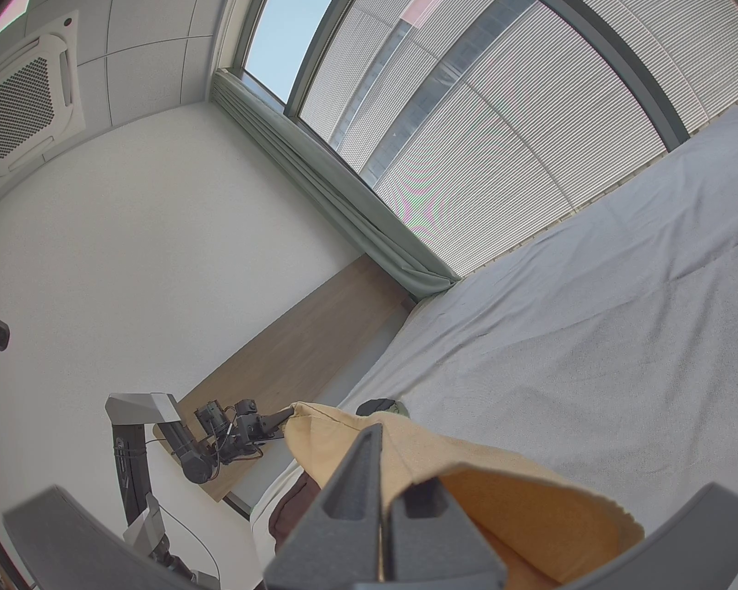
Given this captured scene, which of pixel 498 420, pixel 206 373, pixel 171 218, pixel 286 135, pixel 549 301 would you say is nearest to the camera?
pixel 498 420

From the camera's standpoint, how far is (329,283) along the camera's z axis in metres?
1.31

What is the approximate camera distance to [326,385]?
105.6 centimetres

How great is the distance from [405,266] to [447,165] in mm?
590

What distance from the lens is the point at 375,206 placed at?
1.27 meters

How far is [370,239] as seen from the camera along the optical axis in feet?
4.44

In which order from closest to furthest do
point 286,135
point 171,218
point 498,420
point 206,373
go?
1. point 498,420
2. point 206,373
3. point 171,218
4. point 286,135

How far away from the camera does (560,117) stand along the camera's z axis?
656mm

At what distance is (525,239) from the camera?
1053 millimetres

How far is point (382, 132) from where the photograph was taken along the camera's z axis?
1.18m

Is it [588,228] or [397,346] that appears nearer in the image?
[588,228]

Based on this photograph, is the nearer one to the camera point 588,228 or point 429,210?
point 588,228

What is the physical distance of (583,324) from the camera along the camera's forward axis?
0.35 meters

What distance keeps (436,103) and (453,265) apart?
2.913ft

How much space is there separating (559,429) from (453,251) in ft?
3.94

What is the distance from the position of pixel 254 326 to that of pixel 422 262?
0.94 metres

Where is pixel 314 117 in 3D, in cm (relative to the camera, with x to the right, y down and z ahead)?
(-37.4, -119.2, 136.6)

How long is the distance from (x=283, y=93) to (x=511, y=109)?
5.121ft

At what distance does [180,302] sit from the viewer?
0.95 meters

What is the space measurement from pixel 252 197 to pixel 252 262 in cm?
46.1

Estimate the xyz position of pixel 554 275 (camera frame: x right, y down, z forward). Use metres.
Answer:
(0.519, -0.059, 0.553)

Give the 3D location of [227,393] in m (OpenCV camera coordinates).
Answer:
(-0.600, 0.408, 0.873)

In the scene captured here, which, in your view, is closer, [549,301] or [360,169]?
[549,301]
